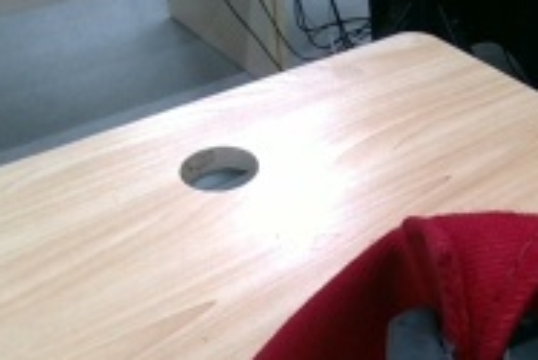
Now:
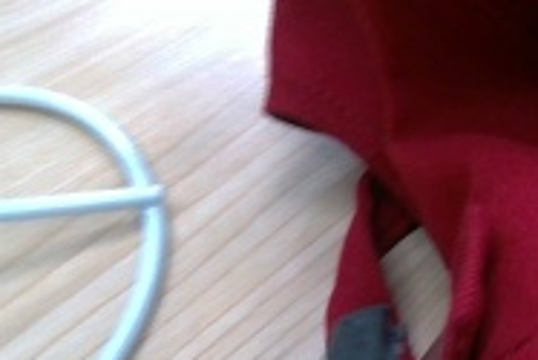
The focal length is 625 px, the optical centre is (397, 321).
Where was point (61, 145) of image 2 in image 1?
out of view
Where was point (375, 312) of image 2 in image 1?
on the gripper
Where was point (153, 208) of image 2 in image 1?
out of view
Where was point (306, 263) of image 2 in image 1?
out of view
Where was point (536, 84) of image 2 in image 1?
out of view
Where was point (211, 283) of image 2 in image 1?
out of view
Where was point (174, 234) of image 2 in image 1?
out of view
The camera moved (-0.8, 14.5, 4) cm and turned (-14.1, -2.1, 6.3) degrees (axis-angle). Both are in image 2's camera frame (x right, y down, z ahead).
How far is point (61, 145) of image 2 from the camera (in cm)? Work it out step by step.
Match in image 1: out of view, so can't triangulate
Depth ~ 18.5 cm
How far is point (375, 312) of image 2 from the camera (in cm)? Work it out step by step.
Match in image 1: it moves with the camera, so can't triangulate
Depth ~ 10.4 cm
